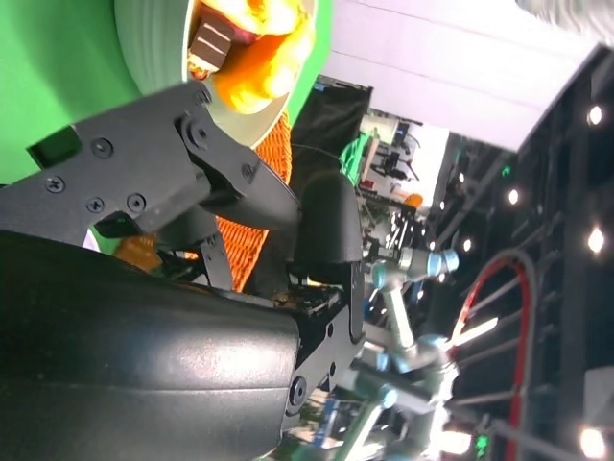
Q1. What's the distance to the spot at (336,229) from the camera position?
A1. 15 cm

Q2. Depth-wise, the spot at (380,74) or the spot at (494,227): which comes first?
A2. the spot at (380,74)

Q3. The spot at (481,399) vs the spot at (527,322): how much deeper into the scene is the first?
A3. 61 cm

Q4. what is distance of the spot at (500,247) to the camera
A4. 504 cm

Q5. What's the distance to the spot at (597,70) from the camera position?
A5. 391 cm

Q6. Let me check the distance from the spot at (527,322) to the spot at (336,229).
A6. 466 cm

